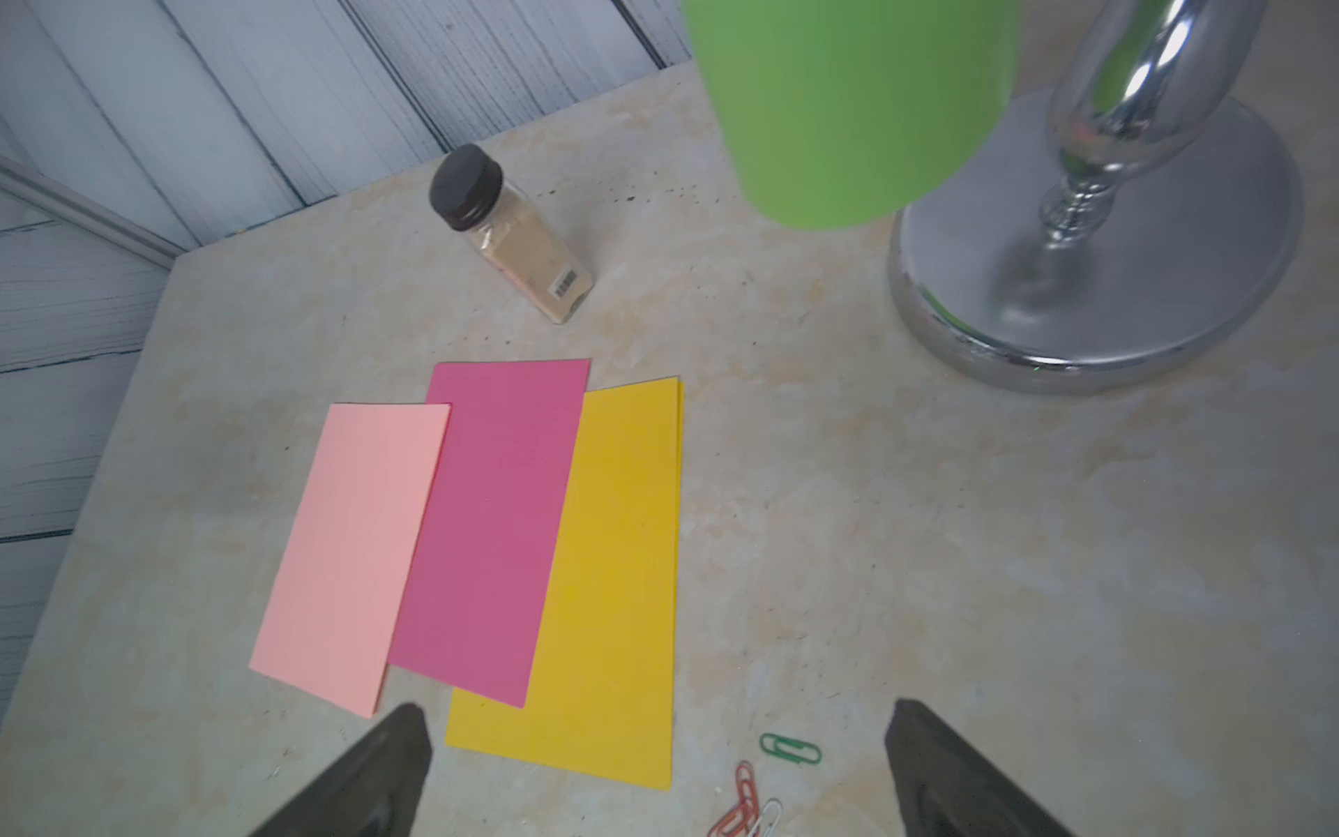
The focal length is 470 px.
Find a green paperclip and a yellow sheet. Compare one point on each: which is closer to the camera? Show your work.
Green paperclip: pixel (797, 751), depth ≈ 22.0 cm
Yellow sheet: pixel (593, 722), depth ≈ 25.7 cm
Comparison: 22.0 < 25.7
Answer: green paperclip
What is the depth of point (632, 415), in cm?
29.8
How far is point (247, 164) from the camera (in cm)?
50.8
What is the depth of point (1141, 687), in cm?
18.2
